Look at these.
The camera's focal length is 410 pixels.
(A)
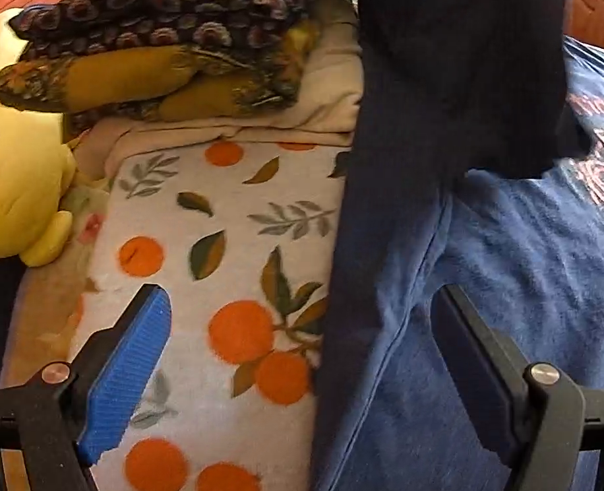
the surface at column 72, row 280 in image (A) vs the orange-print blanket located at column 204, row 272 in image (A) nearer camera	The orange-print blanket located at column 204, row 272 in image (A)
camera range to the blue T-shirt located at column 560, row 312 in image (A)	5.9 inches
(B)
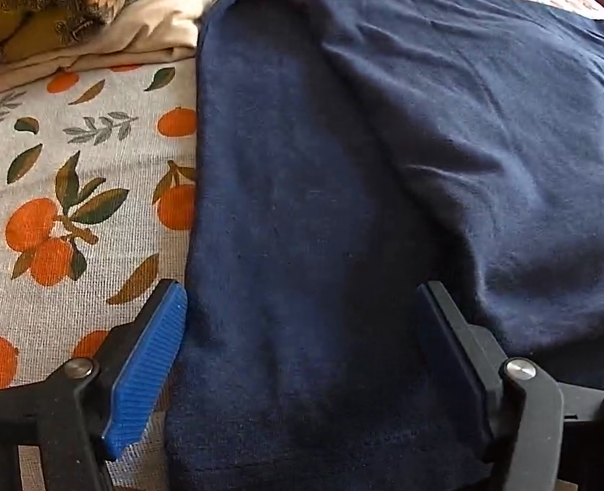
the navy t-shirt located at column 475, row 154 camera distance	5.7 inches
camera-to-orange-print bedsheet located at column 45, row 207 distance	5.5 inches
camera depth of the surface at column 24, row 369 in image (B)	4.1 inches
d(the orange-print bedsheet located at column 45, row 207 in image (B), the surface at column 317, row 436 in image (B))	5.1 inches
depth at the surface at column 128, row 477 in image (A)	4.1 inches
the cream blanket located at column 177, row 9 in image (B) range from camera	7.5 inches
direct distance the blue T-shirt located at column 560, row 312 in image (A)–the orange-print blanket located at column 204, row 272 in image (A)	6.0 inches
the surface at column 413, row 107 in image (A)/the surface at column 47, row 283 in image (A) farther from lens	The surface at column 47, row 283 in image (A)
